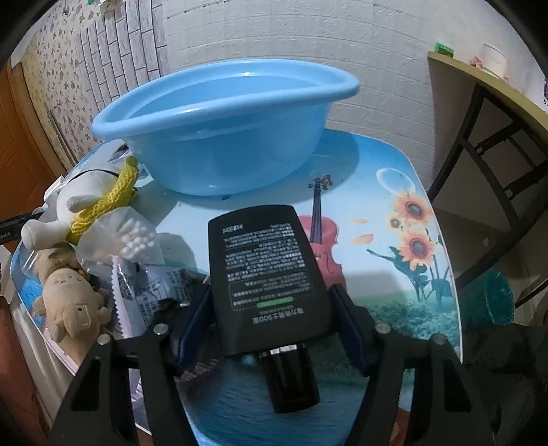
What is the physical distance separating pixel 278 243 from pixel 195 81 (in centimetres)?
26.8

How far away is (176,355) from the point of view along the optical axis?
2.43 inches

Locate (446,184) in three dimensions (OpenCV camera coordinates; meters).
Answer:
(0.777, -0.210, 0.682)

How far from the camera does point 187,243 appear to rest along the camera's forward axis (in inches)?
5.88

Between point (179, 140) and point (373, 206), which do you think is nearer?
point (179, 140)

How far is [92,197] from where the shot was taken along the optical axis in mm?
103

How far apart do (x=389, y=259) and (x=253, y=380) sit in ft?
0.40

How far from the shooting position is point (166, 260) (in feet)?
0.46

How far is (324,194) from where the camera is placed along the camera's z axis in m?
0.18

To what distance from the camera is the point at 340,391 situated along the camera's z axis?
0.09 m

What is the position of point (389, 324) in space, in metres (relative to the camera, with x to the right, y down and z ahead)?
(0.073, 0.058, 0.108)

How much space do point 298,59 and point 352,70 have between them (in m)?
0.17

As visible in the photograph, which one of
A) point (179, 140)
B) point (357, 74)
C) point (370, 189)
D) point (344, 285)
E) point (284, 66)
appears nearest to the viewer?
point (179, 140)

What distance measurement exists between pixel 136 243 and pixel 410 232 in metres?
0.20

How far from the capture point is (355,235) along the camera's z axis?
0.497 feet

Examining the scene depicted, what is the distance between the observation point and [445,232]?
764 millimetres

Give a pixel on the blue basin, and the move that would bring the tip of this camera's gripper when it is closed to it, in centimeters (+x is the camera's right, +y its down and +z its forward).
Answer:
(219, 126), offset (-2.9, -9.2, -2.9)

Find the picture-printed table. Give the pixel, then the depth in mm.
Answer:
[393,240], 148 mm

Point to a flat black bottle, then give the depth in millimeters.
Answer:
(267, 270), 109 millimeters

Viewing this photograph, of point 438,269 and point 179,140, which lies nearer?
point 179,140
